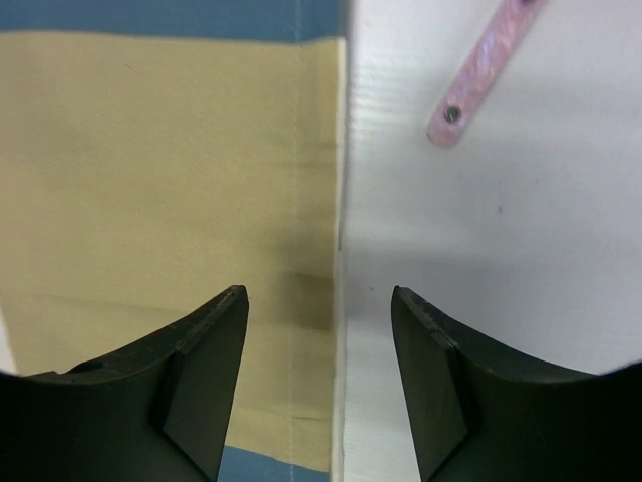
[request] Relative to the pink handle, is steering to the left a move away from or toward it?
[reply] Away from.
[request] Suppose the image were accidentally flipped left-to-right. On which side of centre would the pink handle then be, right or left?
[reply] Left.
